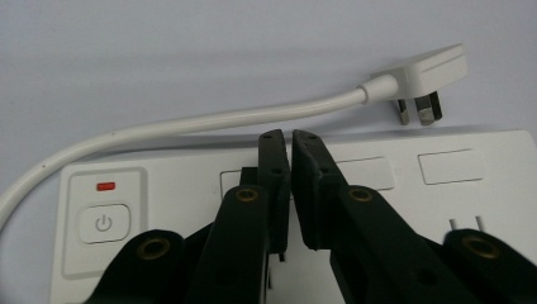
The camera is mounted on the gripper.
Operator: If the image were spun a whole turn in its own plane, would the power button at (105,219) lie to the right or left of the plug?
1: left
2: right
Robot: 1
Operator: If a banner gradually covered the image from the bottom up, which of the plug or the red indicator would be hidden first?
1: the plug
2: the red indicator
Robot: 2
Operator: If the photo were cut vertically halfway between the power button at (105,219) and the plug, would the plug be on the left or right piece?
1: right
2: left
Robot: 1
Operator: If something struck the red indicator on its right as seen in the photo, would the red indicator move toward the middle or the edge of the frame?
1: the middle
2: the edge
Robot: 2
